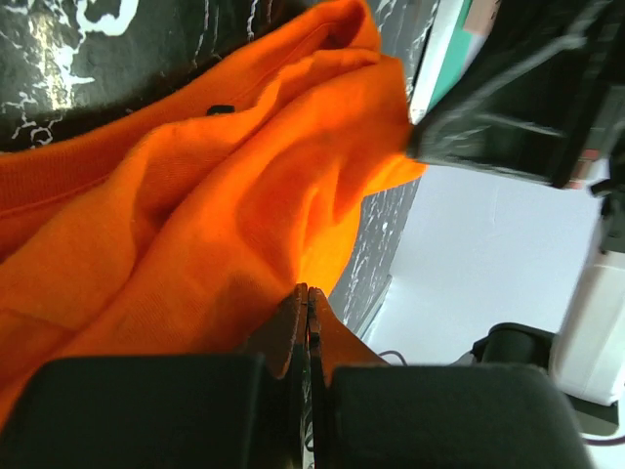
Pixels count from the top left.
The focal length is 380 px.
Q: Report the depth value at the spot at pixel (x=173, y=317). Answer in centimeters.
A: approximately 10.6 cm
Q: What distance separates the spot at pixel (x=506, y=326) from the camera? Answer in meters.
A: approximately 0.450 m
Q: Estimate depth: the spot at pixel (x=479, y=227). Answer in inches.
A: approximately 28.9 in
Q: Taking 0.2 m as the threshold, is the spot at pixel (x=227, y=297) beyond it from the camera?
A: no
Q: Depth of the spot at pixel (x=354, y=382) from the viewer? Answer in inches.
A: approximately 1.3 in
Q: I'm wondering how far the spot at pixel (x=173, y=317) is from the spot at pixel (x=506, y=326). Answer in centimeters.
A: approximately 44.4 cm
